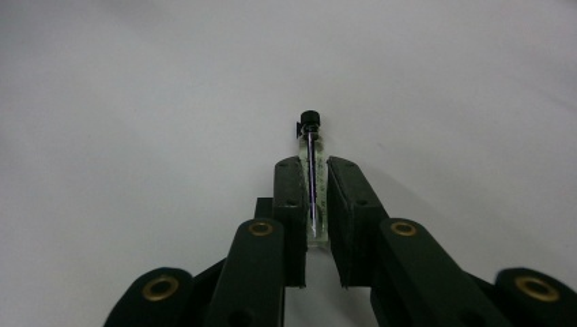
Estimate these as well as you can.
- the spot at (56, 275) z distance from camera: 10.9 cm
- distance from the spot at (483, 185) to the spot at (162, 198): 12.5 cm
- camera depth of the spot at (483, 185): 11.1 cm
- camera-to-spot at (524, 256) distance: 10.1 cm
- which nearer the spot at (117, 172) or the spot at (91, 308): the spot at (91, 308)
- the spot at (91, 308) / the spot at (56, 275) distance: 2.0 cm
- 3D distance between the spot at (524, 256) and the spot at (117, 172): 15.8 cm
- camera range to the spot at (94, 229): 11.6 cm
